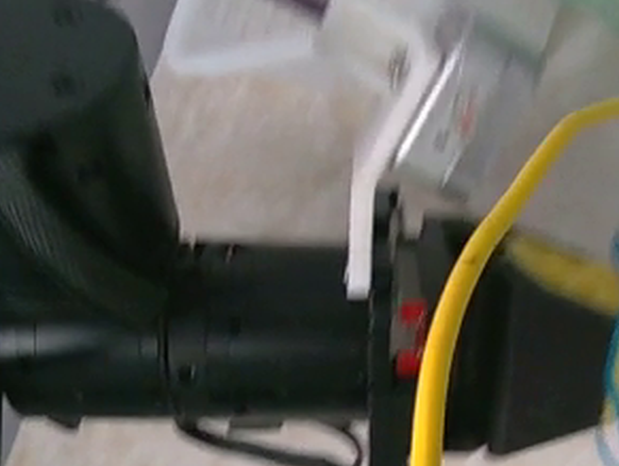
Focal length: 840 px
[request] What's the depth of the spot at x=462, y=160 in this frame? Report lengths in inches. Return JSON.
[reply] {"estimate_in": 8.3}
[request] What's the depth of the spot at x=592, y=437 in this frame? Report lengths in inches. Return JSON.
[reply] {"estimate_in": 13.1}
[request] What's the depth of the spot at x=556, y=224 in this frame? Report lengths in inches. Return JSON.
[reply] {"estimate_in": 15.5}
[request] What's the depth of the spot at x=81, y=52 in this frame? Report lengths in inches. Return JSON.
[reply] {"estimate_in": 7.7}
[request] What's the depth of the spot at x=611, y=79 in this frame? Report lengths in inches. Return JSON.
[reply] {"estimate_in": 15.9}
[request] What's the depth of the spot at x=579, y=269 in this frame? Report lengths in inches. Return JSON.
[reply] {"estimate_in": 10.1}
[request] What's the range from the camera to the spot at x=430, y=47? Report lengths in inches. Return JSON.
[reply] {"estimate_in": 8.1}
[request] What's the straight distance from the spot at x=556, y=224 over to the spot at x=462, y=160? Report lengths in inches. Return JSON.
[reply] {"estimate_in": 7.9}
